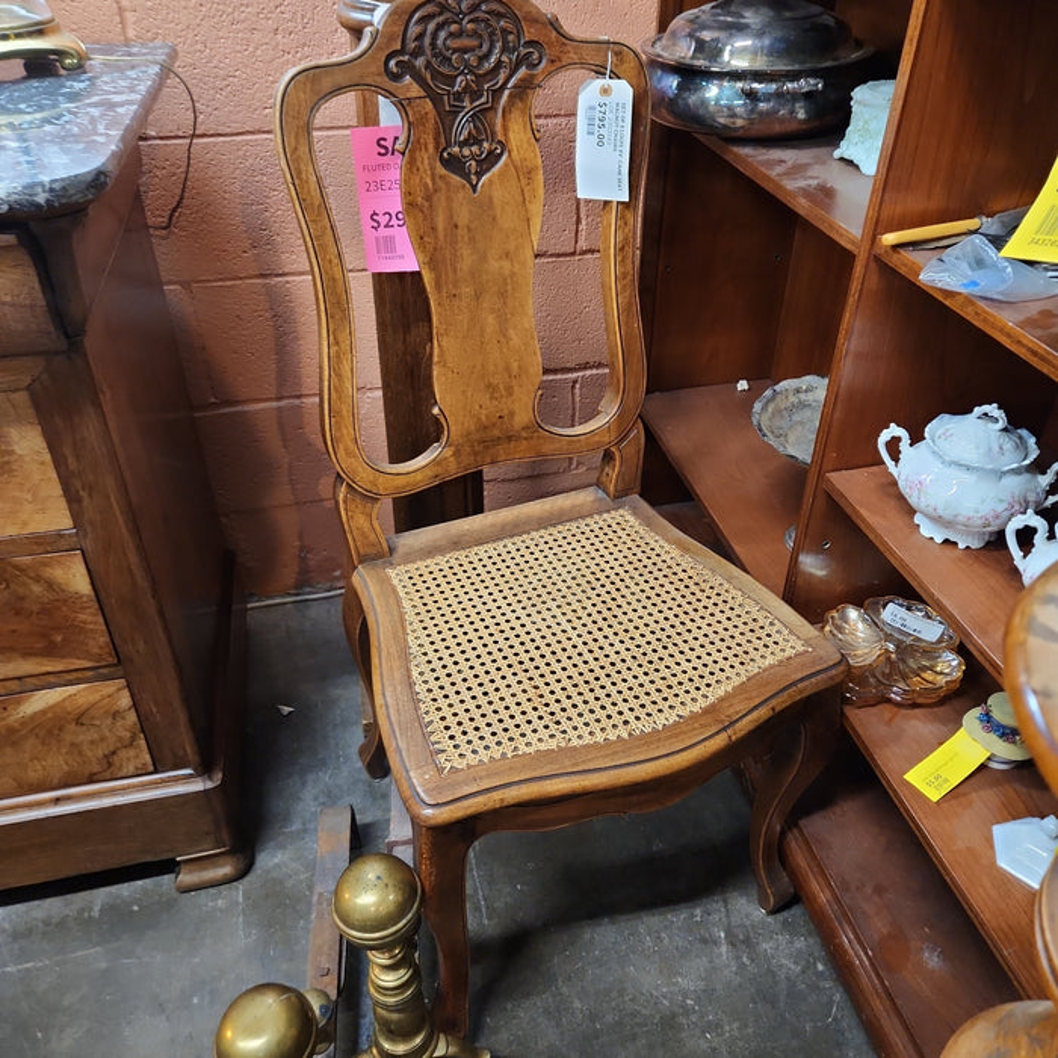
[request] What's the yellow price tag at (948, 765)'s width?
[reply] 0.04 m
[request] I need the length of the white price tag at (603, 139).
[reply] 0.13 m
[request] Guess the length of the pink sale tag at (381, 200).
[reply] 0.16 m
[request] Let's figure out how wide the white price tag at (603, 139) is.
[reply] 0.06 m
[request] The cane chair seat at (569, 653) is bigger or the porcelain lid at (981, 440) is bigger?
[reply] the cane chair seat
